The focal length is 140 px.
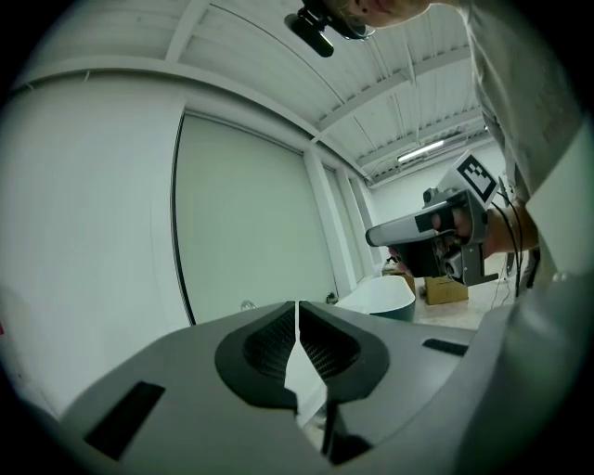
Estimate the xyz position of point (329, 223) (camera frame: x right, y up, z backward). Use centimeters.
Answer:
(42.3, 16.4, -181.9)

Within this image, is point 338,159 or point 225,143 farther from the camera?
point 338,159

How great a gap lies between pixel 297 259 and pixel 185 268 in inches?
36.80

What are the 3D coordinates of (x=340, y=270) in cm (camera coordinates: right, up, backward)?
(56.0, -45.4, -174.5)

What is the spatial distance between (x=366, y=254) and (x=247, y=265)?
231.0 centimetres

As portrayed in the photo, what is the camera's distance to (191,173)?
0.80m

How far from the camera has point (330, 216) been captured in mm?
1799

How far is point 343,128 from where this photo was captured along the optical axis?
2.02m

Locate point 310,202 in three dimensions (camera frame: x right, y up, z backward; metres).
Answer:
(0.177, 0.431, -1.802)

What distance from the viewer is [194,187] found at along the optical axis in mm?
800

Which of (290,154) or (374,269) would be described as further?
(374,269)

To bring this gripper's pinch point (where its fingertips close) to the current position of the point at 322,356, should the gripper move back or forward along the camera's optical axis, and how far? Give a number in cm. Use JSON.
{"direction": "back", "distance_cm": 3.5}

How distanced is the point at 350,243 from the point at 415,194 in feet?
11.74

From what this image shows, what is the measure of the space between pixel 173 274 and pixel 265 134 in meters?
1.69

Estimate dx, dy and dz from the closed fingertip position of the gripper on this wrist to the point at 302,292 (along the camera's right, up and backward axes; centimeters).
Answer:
(4.1, -48.9, -115.9)

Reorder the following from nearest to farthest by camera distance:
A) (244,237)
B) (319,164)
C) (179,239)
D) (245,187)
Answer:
(179,239) < (244,237) < (245,187) < (319,164)

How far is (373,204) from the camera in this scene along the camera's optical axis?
161.88 inches

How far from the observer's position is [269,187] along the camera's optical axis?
132.3 cm

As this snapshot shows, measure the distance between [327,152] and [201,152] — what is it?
210.6cm

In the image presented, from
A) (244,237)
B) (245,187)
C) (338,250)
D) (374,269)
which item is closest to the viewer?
(244,237)

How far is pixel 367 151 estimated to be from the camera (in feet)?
9.54

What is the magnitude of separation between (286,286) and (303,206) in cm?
94.8

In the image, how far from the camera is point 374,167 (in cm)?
378.2

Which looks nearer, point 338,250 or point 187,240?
point 187,240

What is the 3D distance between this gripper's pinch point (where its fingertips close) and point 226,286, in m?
0.88

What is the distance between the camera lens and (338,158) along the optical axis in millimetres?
2688

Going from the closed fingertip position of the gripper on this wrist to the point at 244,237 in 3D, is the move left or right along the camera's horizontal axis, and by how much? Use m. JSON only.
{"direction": "left", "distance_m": 0.395}
